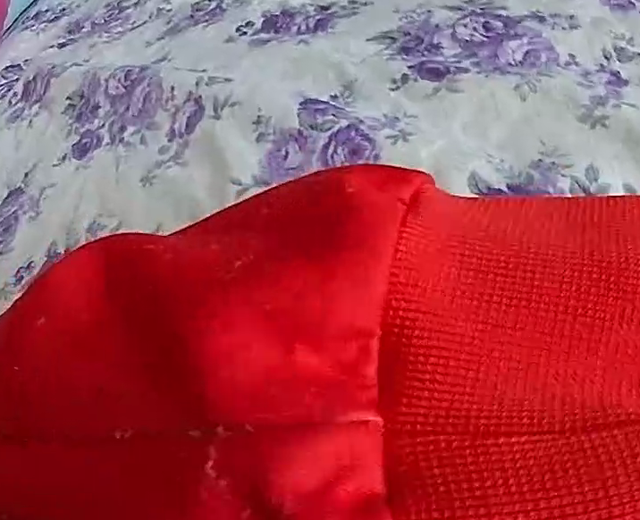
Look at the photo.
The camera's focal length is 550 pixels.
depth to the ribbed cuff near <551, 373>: 0.078 meters.
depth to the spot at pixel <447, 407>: 0.077 meters.
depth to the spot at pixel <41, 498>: 0.079 meters.
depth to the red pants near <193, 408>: 0.078 meters.
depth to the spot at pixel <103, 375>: 0.087 meters.
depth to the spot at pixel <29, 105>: 0.285 meters.
